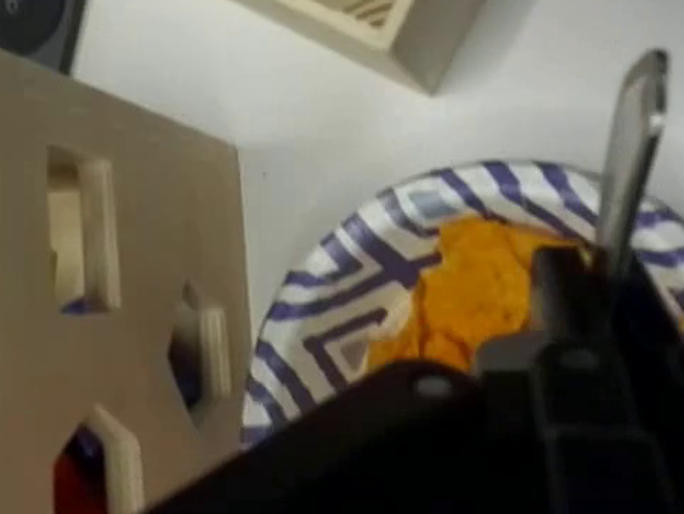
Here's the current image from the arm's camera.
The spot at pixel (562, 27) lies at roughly 0.316 m from the camera.
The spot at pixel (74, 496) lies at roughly 0.281 m from the camera.
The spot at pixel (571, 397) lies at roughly 0.118 m from the camera.
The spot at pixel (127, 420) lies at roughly 0.257 m from the camera.
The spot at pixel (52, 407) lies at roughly 0.226 m from the camera.
